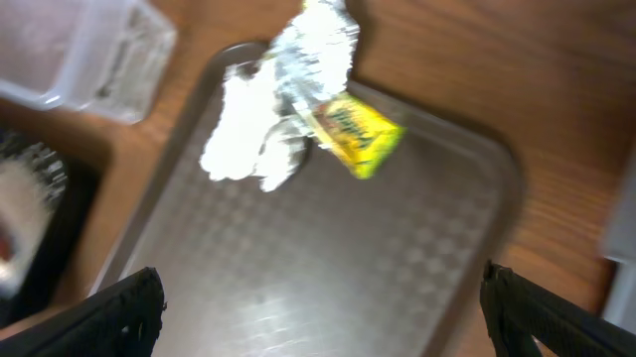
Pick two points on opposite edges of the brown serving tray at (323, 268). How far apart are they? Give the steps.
Physical size ≈ 30.5 cm
Edge pixels: (154, 177), (466, 306)
Size in the image = √((466 − 154)² + (306 − 177)²) = 338 px
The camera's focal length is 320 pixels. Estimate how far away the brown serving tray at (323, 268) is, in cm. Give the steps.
Depth = focal length × physical size ÷ size in the image = 320 × 30.5 ÷ 338 = 28.9 cm
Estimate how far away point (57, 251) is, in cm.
32.5
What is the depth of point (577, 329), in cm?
6.0
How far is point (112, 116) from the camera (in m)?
0.307
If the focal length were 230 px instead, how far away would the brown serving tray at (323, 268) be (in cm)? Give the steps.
Depth = focal length × physical size ÷ size in the image = 230 × 30.5 ÷ 338 = 20.8 cm
